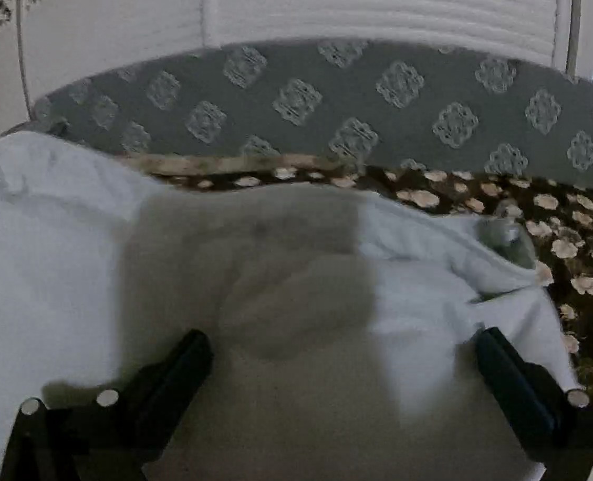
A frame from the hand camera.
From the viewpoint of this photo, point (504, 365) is 0.08 m away.
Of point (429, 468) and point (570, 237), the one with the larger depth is point (570, 237).
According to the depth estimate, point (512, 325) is 0.11 m from the camera.
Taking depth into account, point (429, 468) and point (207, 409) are 0.07 m apart.
